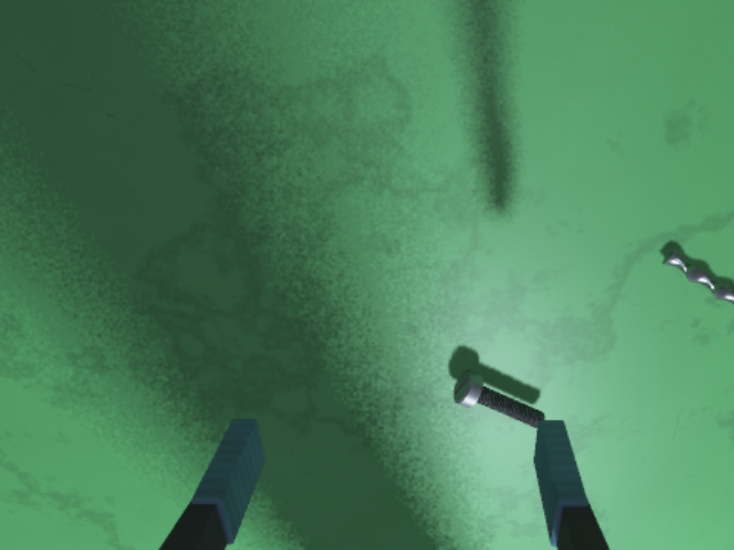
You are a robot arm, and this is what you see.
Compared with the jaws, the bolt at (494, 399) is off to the right.
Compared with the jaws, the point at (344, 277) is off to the left.
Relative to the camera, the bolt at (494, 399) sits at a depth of 6.5in.
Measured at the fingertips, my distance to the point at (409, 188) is 2.5in.
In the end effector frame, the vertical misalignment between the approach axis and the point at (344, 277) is 0.9in up.
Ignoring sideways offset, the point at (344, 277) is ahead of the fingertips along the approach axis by 1.7in.
